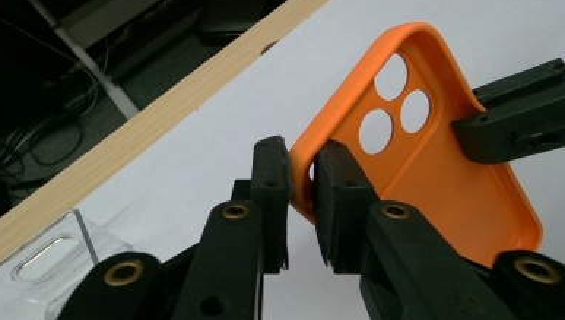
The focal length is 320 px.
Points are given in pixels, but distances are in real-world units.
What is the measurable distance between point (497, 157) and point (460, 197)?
1.12 inches

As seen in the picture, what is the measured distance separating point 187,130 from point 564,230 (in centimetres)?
35.9

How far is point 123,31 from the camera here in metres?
1.847

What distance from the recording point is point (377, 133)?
311mm

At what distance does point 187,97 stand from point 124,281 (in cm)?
41.4

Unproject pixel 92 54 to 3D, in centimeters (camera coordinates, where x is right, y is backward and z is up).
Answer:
(-93.2, -154.1, 51.6)

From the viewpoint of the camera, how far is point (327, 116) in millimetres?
96

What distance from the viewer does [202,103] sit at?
43.0cm

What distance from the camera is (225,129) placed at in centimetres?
36.3

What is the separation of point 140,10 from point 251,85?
1.404m

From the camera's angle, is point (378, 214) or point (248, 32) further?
point (248, 32)

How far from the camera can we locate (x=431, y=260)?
56mm

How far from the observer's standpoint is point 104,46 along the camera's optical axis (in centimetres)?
156.9

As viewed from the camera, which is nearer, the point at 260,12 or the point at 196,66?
the point at 260,12

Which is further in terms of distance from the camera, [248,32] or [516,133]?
[248,32]

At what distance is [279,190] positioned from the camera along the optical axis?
0.080 m

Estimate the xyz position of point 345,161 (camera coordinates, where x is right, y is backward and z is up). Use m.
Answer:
(0.017, -0.088, 0.000)
